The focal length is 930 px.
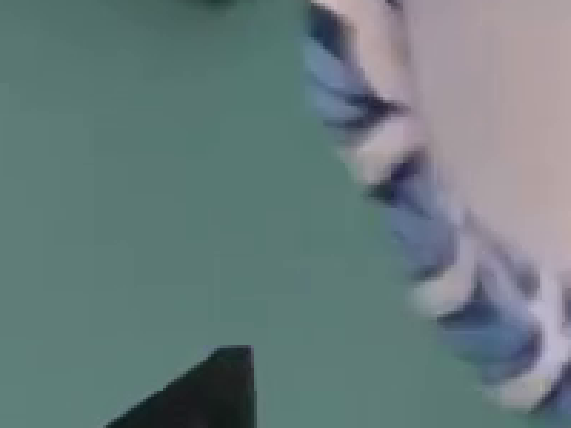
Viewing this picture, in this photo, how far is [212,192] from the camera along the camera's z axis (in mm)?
290

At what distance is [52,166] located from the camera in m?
0.312

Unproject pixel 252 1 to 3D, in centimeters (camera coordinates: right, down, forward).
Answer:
(-1.0, -6.9, 30.4)

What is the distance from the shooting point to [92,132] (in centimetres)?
31.1

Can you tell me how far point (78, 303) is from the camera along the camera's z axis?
296mm

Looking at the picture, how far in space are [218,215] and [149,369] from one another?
2.01 inches

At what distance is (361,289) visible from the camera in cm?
26.6

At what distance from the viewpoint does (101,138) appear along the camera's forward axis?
30.9 cm

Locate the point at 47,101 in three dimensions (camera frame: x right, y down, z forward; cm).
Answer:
(-8.0, -3.8, 32.0)

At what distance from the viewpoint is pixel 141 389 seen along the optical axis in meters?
0.281

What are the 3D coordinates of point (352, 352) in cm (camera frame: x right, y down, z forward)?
(1.9, 3.9, 26.2)

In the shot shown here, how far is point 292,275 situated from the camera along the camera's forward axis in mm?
274

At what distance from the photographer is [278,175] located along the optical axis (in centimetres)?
28.4

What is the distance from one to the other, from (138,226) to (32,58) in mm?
77
